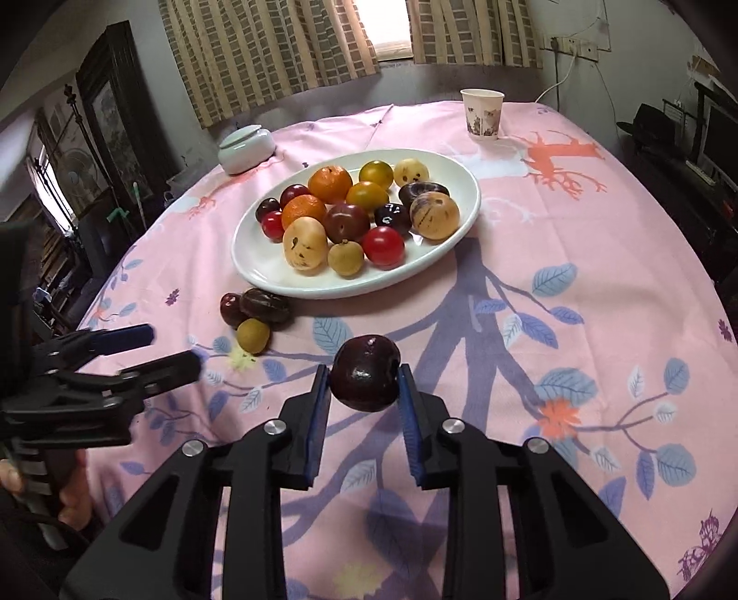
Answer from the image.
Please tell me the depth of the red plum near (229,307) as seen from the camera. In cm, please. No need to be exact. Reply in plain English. In this image, the depth of the red plum near (229,307) is roughly 22 cm.
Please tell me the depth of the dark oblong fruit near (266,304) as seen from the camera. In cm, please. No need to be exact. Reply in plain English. In this image, the depth of the dark oblong fruit near (266,304) is roughly 20 cm.
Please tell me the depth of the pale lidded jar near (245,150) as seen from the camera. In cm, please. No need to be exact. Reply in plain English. In this image, the depth of the pale lidded jar near (245,150) is roughly 52 cm.
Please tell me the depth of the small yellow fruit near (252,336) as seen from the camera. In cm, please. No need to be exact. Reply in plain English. In this image, the depth of the small yellow fruit near (252,336) is roughly 20 cm.
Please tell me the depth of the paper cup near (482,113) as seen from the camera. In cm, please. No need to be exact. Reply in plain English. In this image, the depth of the paper cup near (482,113) is roughly 35 cm.
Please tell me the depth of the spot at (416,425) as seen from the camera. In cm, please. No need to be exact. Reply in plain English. In this image, the depth of the spot at (416,425) is roughly 8 cm.
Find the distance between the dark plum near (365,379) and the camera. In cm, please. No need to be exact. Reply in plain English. The depth of the dark plum near (365,379) is 11 cm.
